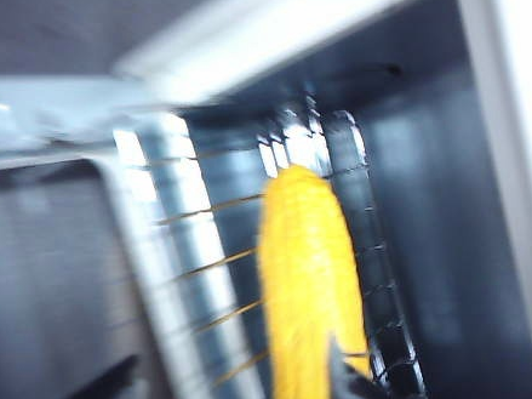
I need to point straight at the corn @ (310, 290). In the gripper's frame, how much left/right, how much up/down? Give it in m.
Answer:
0.031 m right, 0.022 m down
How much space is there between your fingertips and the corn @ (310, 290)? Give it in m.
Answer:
0.103 m
